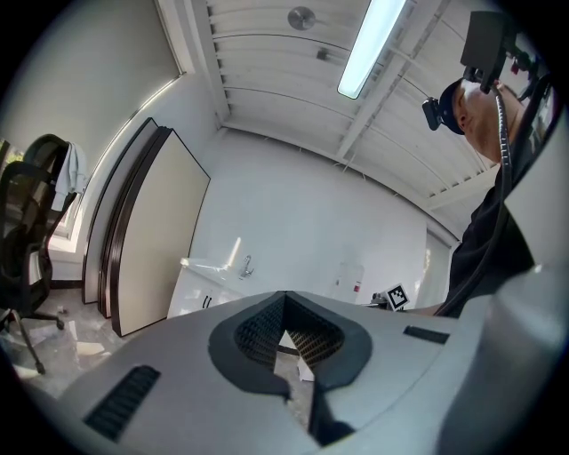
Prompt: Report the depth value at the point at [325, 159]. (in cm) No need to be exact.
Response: About 194 centimetres from the camera.

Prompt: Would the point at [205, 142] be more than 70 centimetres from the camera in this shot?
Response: Yep.

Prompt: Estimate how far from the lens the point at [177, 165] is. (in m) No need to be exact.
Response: 1.04 metres.

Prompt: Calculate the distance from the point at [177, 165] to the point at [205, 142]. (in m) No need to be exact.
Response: It's about 1.00 metres.

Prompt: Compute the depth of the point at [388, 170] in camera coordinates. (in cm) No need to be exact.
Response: The camera is 174 centimetres from the point at [388, 170].

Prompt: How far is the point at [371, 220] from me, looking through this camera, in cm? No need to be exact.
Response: Approximately 179 centimetres.

